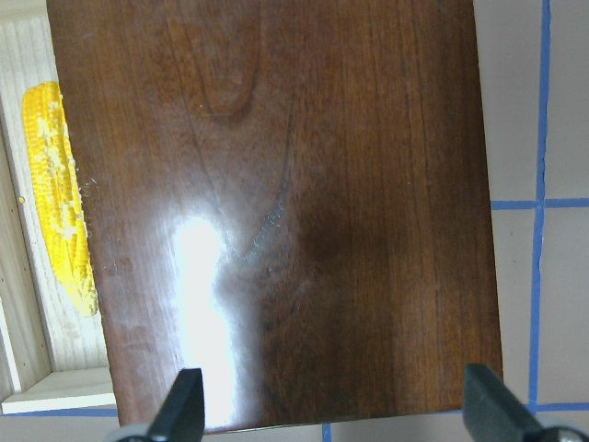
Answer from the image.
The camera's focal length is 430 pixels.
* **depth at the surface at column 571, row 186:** 47 cm
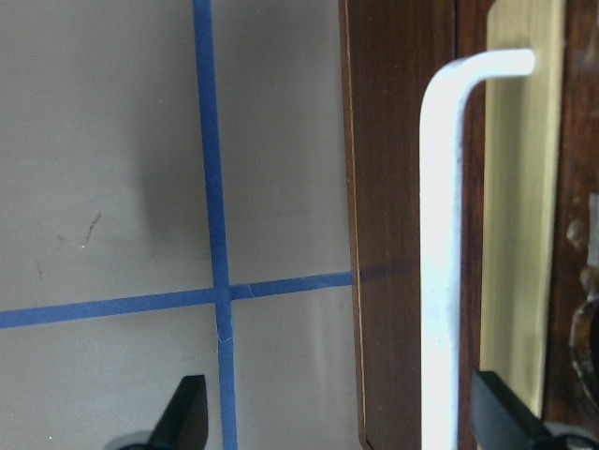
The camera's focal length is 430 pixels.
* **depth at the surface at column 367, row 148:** 25 cm
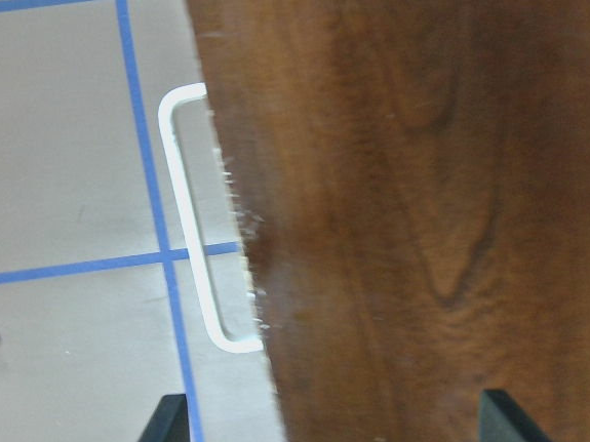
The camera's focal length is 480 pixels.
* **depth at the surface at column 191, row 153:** 44 cm
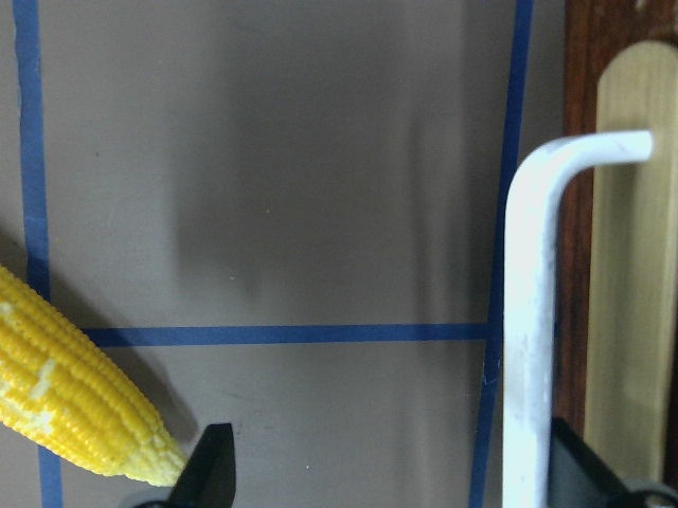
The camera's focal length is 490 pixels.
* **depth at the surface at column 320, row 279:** 26 cm
